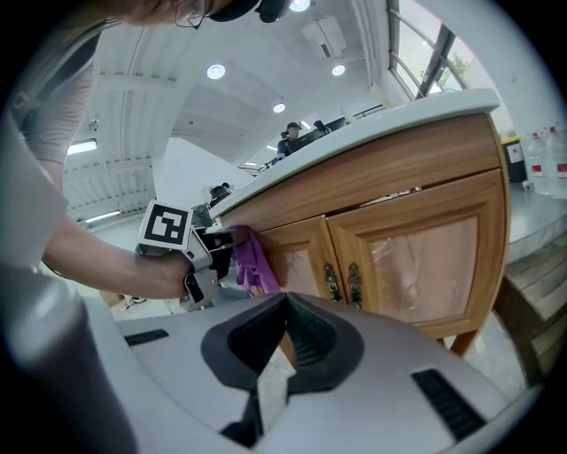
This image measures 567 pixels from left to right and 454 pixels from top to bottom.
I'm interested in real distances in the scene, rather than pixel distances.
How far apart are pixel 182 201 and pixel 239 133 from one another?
17.556 ft

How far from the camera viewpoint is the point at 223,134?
553.5cm

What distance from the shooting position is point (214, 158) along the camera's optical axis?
3.95 meters

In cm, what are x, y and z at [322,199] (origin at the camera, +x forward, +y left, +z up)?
(19.5, -5.2, 3.9)

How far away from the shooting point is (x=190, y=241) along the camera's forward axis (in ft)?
0.52

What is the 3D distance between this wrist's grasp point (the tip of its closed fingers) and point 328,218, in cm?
13.1

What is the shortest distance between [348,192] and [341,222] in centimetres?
4.4

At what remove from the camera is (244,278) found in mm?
288

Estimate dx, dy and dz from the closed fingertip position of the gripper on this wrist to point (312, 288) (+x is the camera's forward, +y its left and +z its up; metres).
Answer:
(0.148, -0.058, -0.075)

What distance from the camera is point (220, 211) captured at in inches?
12.44

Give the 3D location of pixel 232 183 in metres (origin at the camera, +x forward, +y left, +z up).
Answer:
(4.286, 1.875, 1.471)

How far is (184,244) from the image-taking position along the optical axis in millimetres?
149

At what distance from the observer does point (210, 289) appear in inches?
7.15

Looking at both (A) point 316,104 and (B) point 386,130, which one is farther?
(A) point 316,104

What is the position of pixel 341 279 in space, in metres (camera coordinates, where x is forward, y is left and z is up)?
(0.209, -0.092, -0.092)

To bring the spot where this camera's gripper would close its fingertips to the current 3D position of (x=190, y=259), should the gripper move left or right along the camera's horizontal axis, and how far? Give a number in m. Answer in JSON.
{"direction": "left", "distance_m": 0.120}

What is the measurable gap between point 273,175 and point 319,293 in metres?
0.24

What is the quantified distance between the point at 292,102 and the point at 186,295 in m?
7.23

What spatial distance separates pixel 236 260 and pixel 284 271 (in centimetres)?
10.7

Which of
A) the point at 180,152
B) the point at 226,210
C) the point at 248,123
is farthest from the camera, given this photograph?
the point at 248,123

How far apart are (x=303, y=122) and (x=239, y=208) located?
7.21 metres

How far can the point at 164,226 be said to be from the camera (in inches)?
5.43

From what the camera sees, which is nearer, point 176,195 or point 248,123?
point 176,195

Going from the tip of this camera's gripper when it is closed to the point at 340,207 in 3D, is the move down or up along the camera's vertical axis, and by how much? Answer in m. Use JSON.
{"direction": "up", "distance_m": 0.080}

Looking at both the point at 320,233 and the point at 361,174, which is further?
the point at 320,233

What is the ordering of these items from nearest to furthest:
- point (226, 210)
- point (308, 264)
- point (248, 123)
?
point (308, 264) < point (226, 210) < point (248, 123)

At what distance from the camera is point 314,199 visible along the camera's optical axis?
20.0 centimetres
